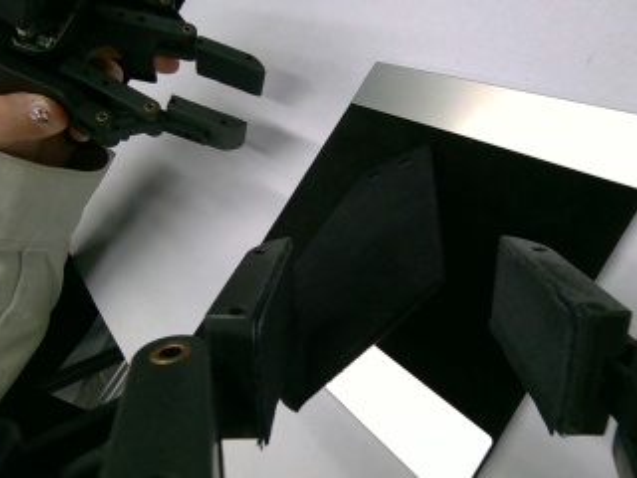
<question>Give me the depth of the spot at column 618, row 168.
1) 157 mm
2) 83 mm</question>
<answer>1</answer>
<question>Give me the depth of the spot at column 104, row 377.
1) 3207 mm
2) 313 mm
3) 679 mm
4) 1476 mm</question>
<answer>4</answer>
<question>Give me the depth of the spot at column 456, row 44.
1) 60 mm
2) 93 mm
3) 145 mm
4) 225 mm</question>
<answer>4</answer>
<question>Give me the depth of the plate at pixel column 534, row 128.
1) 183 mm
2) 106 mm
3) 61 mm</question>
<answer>1</answer>
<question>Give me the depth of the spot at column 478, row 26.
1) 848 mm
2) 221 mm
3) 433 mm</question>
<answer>2</answer>
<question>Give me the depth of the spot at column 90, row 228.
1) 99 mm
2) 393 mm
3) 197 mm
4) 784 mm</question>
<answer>2</answer>
